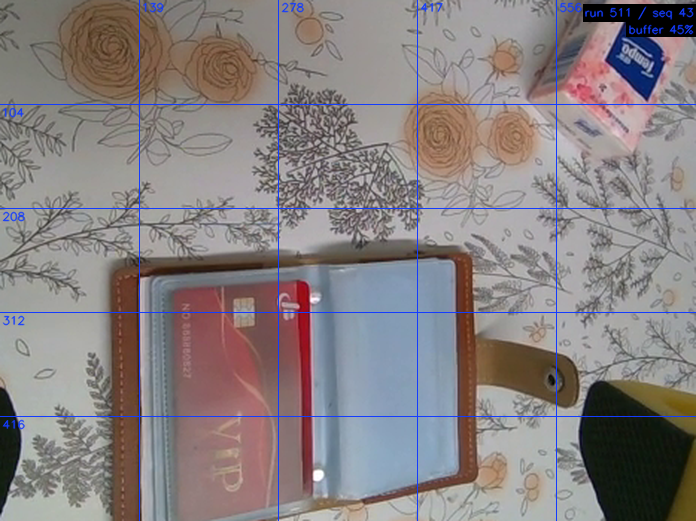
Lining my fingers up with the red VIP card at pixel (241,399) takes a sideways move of 0.019 meters left.
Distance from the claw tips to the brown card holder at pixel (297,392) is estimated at 0.138 meters.
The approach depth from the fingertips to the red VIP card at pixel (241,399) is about 0.093 meters.
